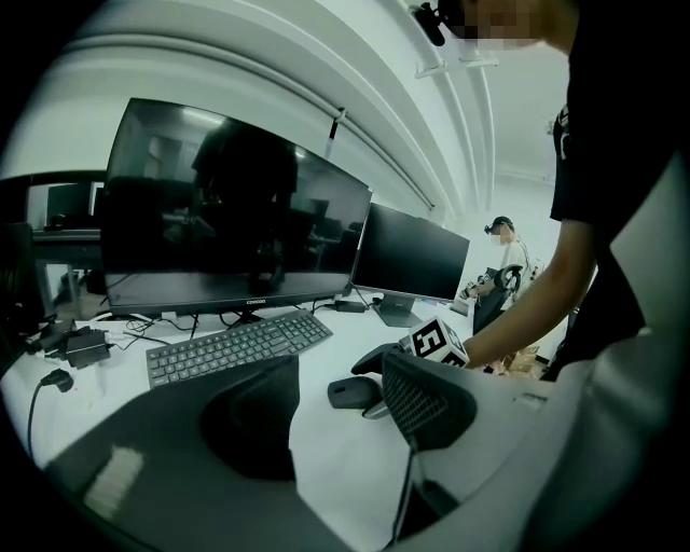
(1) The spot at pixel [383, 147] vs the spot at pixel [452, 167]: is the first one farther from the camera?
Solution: no
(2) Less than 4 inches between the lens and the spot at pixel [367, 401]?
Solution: no
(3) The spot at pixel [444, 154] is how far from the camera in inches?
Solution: 46.3
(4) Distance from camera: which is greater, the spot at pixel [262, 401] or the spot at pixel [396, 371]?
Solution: spot at pixel [396, 371]
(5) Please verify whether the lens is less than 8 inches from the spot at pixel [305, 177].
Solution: no
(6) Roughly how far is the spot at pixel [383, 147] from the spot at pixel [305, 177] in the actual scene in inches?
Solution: 42.3
